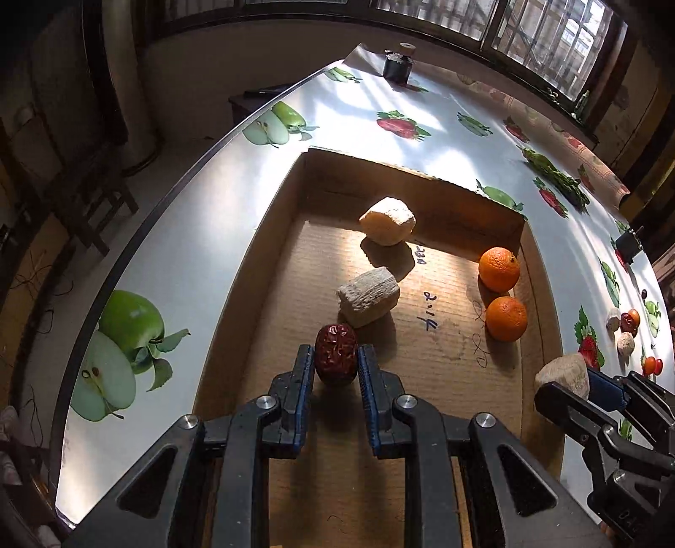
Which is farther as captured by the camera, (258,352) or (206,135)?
(206,135)

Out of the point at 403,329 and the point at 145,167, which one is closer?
the point at 403,329

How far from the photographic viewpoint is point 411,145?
0.887 feet

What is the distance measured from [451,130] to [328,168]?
267 mm

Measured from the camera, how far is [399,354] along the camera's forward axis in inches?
5.78

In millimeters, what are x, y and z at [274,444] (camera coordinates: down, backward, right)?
(49, -67, -19)

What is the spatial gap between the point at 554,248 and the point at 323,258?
11.00 inches

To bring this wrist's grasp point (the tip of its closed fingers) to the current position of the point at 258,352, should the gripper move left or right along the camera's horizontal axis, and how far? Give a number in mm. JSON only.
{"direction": "left", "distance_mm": 44}

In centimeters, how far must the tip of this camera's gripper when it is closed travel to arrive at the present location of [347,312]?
2.4

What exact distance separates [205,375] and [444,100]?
59.3cm

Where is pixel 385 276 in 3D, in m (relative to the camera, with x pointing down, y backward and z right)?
(-0.004, -0.140, 0.027)

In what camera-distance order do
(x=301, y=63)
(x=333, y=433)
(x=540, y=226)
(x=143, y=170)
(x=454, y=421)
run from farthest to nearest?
1. (x=143, y=170)
2. (x=301, y=63)
3. (x=540, y=226)
4. (x=333, y=433)
5. (x=454, y=421)

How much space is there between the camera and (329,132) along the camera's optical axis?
0.258m

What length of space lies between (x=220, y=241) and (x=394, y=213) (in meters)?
0.120

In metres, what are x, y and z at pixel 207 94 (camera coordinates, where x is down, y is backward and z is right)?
(-1.110, -1.069, -0.754)

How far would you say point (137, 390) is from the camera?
0.360 ft

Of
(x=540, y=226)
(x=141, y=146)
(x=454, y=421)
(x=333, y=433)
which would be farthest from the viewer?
(x=141, y=146)

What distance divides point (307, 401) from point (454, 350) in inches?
4.26

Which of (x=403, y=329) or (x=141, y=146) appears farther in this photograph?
(x=141, y=146)

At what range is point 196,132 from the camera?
4.377 feet

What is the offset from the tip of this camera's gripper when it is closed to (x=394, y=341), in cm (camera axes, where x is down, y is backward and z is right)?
(-0.1, -2.0, 3.5)

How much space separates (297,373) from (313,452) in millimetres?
57

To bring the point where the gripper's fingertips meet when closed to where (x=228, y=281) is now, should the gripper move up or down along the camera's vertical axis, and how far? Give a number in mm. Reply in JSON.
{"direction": "up", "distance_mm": 37}

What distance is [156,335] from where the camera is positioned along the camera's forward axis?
0.417 feet

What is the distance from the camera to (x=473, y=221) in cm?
19.9

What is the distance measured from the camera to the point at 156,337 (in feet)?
0.416

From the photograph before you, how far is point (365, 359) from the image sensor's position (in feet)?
0.348
